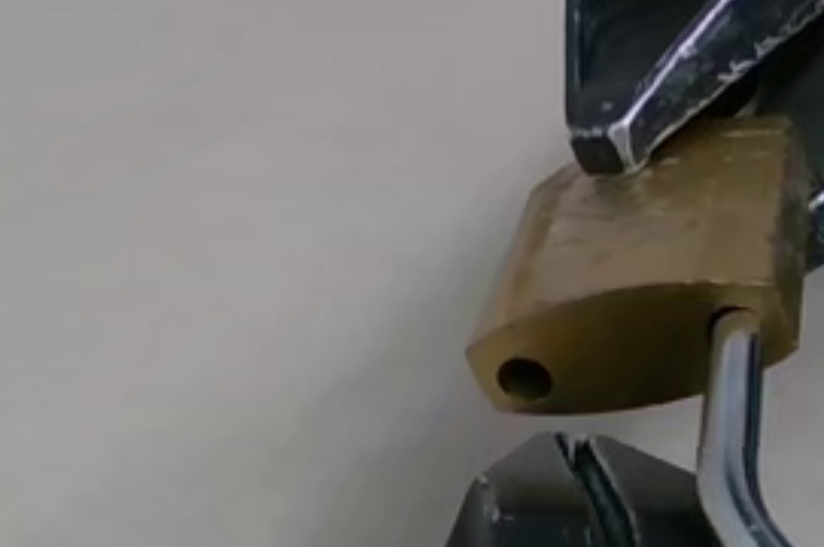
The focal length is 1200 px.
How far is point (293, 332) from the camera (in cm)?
27.3
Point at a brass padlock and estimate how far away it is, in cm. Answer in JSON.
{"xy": [624, 262], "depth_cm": 8.5}
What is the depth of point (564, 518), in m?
0.079
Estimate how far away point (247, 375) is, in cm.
26.1
